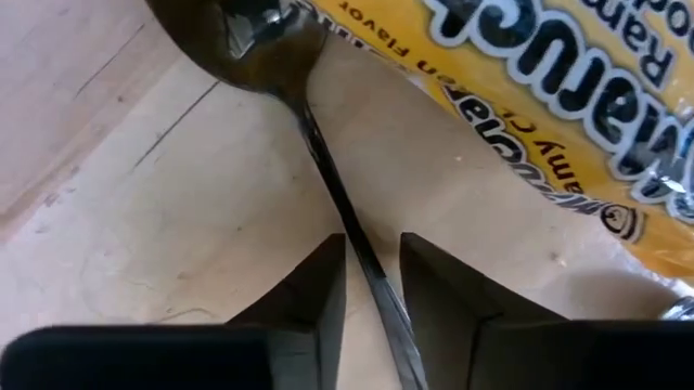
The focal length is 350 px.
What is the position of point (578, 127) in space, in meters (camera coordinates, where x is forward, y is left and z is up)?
(0.060, -0.040, 0.011)

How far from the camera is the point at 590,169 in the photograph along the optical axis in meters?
0.07

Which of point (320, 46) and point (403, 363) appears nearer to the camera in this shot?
point (320, 46)

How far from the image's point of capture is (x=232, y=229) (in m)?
0.10

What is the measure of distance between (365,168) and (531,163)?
0.05 meters

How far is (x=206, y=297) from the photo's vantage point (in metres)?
0.10

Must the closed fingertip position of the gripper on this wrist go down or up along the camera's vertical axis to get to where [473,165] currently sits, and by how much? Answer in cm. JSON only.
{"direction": "up", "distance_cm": 2.7}

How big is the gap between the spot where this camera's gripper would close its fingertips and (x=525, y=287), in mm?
52

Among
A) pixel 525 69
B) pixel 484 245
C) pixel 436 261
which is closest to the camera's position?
pixel 525 69

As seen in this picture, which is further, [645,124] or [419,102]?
[419,102]

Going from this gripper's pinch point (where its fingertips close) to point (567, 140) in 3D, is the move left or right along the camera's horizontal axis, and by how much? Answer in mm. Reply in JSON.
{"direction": "right", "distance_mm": 29}

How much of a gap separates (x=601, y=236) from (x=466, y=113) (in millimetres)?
84

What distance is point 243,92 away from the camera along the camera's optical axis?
98mm

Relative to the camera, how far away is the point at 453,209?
0.11 metres

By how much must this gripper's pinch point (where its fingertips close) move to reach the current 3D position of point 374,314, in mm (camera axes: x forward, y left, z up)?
(3, 1, -20)

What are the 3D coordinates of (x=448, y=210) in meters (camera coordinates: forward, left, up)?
(0.110, -0.032, -0.006)

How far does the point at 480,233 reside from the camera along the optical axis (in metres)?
0.11

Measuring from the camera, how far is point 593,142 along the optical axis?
61 mm

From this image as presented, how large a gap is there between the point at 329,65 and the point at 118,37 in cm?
5.6

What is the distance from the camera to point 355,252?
108 millimetres

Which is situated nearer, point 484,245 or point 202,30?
point 202,30

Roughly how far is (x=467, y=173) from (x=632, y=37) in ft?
0.18

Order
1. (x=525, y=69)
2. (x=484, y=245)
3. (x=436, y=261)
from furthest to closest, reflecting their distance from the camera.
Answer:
(x=484, y=245)
(x=436, y=261)
(x=525, y=69)

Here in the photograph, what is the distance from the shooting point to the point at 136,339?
0.115 feet

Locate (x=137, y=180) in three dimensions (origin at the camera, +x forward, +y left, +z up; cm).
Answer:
(9.8, 5.8, 0.3)

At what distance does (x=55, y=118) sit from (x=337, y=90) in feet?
0.25

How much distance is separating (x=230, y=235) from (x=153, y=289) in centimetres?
2.8
